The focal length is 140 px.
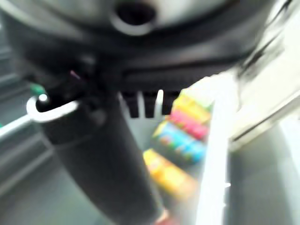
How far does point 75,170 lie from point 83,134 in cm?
2.5

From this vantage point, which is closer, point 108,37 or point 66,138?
point 108,37

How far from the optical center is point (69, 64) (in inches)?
2.10

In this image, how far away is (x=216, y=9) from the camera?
0.042 metres

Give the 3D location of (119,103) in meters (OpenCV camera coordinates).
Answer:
(-0.017, -0.008, 0.080)

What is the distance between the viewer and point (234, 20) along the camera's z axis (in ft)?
0.145

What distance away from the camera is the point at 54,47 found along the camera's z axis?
0.155 feet

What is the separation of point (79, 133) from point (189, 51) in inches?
2.39

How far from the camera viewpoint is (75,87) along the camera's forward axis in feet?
0.202

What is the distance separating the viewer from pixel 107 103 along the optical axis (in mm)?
72

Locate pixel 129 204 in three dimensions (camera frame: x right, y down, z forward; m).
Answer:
(-0.015, 0.064, 0.104)

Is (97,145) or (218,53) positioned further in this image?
(97,145)

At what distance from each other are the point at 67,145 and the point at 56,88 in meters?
0.028

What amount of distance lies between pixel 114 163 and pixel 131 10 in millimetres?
73

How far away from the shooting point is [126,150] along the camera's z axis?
0.086 meters

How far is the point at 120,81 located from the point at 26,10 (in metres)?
0.035

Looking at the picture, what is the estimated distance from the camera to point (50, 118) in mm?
63

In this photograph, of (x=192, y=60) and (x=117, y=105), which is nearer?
(x=192, y=60)

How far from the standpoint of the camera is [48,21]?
0.041 m

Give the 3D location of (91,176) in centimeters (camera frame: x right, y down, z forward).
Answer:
(-3.4, 3.4, 8.2)
